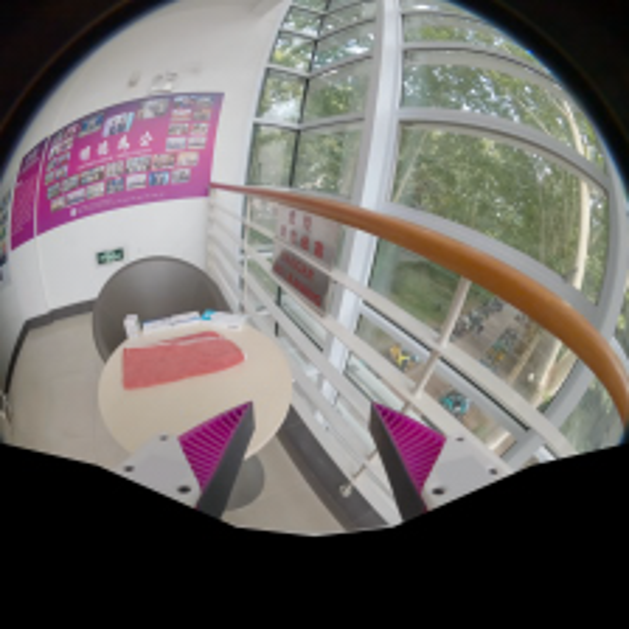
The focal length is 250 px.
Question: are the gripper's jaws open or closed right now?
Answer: open

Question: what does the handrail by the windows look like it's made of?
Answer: wood, by the look of it

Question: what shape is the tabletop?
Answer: The tabletop is round.

Question: Who's closer to the camera, the spot at (x=242, y=110) or the pink towel at pixel (x=178, y=363)?
Answer: The pink towel at pixel (x=178, y=363)

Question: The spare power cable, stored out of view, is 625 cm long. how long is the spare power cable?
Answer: 625 cm

